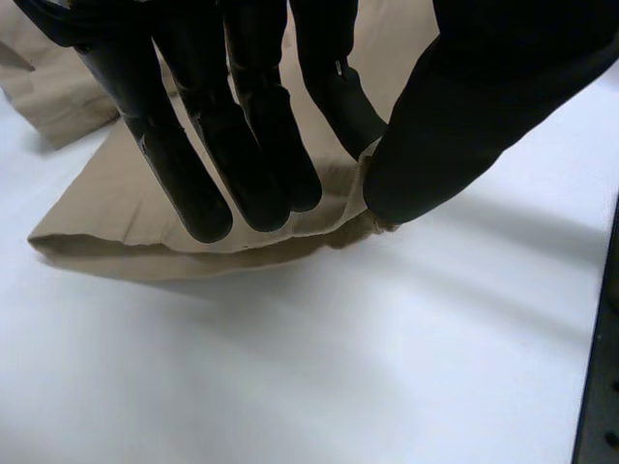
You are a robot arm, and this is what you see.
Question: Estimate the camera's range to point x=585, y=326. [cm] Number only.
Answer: 22.7

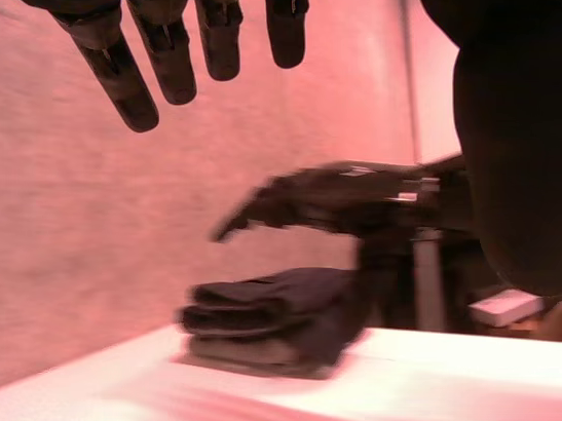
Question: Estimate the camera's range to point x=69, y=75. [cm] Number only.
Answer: 72.5

